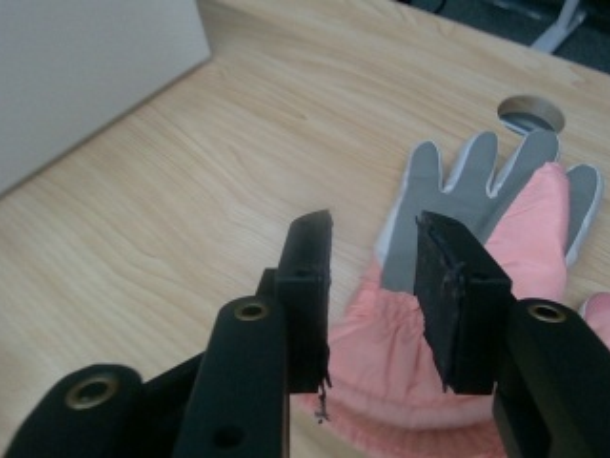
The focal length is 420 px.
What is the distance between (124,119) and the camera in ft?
1.128

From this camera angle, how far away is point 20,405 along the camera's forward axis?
8.72 inches

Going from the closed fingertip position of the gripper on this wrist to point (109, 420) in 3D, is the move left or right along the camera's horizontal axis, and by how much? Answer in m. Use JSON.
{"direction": "left", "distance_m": 0.041}

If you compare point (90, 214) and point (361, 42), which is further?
point (361, 42)

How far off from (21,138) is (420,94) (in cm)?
29.4

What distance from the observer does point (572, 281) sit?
0.229 meters

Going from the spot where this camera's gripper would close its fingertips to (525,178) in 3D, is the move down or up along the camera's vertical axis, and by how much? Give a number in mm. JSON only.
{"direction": "up", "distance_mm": 37}

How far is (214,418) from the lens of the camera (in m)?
0.051

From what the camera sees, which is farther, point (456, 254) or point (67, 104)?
point (67, 104)

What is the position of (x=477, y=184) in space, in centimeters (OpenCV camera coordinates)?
(10.3, -2.7, 24.1)

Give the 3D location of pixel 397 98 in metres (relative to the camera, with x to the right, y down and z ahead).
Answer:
(0.076, -0.106, 0.333)

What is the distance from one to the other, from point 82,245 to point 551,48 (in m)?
1.457

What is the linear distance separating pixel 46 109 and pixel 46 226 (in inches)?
3.20

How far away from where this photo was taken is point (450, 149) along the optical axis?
0.970 ft

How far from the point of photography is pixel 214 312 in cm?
24.0

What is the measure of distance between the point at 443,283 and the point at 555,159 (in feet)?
0.698

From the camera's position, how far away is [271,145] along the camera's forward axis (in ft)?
1.026

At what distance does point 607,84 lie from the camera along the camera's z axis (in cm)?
32.2

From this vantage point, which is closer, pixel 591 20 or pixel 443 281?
pixel 443 281

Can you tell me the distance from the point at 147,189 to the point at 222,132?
0.235ft

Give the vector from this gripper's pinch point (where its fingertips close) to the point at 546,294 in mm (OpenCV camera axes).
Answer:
(92, 23, 67)

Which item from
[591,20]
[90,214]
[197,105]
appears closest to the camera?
[90,214]

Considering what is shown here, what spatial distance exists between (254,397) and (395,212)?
19.4 cm

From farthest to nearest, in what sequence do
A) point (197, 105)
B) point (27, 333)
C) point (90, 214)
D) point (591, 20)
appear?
point (591, 20) > point (197, 105) > point (90, 214) > point (27, 333)

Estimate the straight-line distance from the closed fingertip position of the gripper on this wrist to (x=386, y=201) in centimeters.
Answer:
16.8

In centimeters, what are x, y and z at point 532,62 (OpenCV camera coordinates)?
(19.9, -14.6, 34.7)

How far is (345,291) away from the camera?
239 mm
